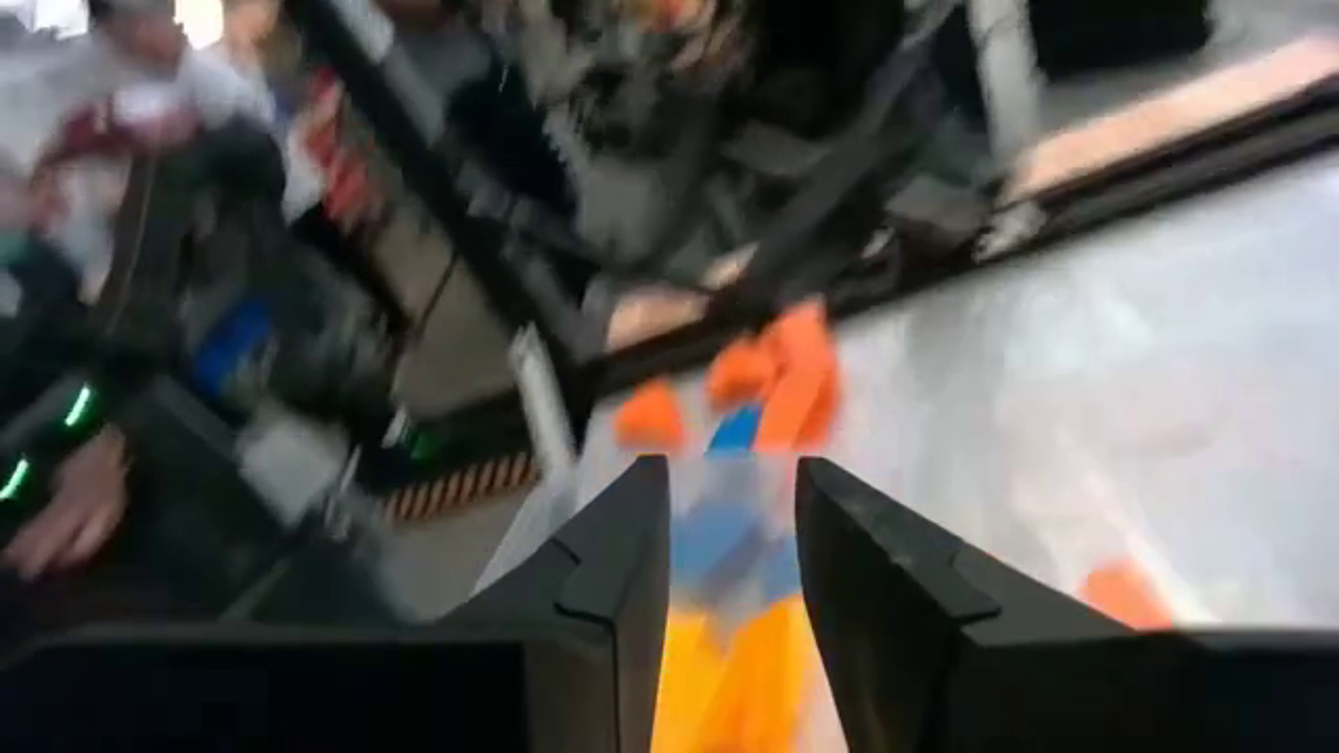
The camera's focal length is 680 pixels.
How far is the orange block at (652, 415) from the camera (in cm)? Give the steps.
True size: about 5.9 cm
Edge pixels: (616, 415), (681, 415)
Size in the image = 681 - 616 = 65 px
Depth = focal length * true size / size in the image = 680 * 5.9 / 65 = 61.7 cm
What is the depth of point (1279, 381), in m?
0.399
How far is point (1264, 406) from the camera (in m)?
0.391
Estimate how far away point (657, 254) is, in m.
0.264
